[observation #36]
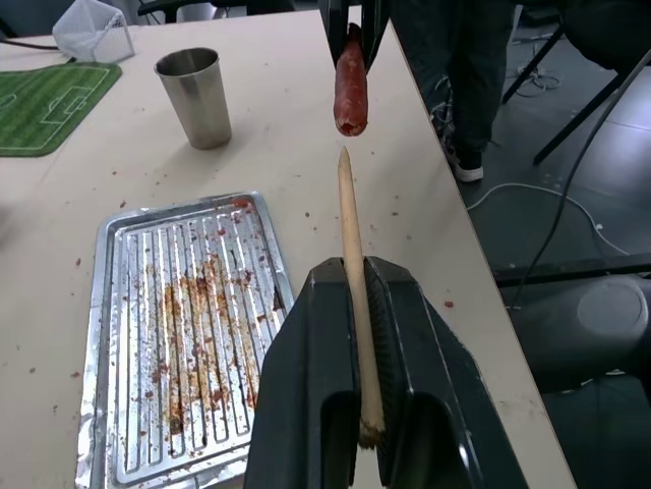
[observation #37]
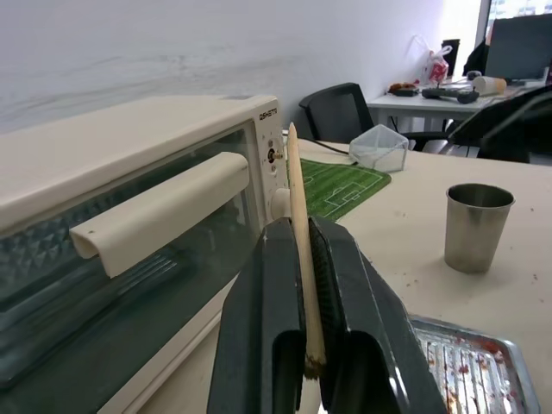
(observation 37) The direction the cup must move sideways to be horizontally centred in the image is left.
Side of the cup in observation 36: left.
